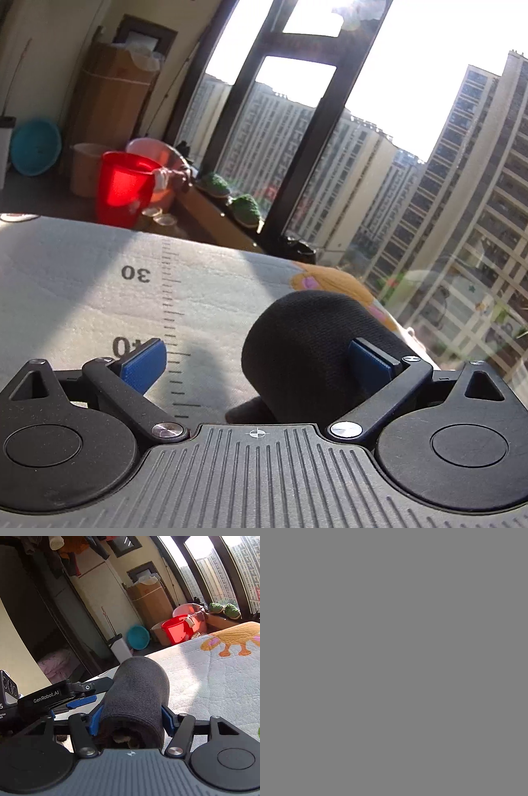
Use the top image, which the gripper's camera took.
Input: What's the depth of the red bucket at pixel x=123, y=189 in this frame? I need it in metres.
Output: Close to 1.246 m.
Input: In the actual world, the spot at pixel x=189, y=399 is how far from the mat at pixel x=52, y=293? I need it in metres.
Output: 0.149 m
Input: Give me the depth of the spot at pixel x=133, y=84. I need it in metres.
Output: It's about 1.474 m away.
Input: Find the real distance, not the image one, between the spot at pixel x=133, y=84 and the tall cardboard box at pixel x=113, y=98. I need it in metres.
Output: Straight line: 0.147 m.
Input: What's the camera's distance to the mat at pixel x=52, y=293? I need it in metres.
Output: Close to 0.216 m.
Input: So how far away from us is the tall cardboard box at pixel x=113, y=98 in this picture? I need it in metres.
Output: 1.446 m.
